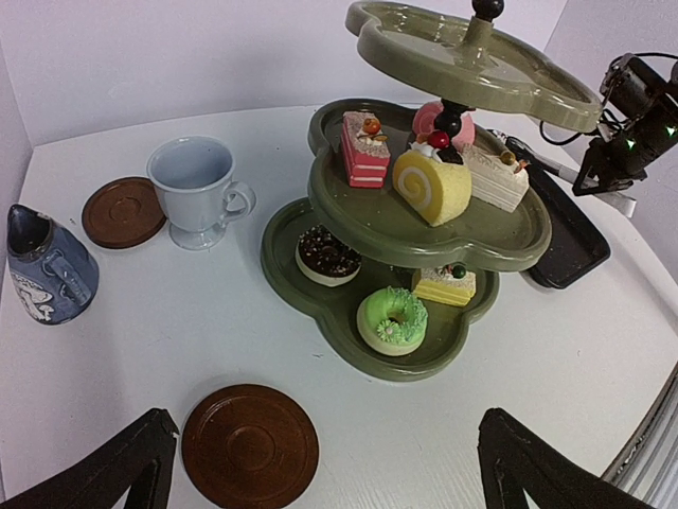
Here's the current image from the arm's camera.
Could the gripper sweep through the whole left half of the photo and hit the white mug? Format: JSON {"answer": "yes"}
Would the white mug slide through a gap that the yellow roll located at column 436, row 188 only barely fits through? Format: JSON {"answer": "no"}
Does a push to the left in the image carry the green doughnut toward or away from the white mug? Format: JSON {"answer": "toward"}
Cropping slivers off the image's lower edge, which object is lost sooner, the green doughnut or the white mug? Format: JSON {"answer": "the green doughnut"}
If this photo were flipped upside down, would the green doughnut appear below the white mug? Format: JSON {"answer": "no"}
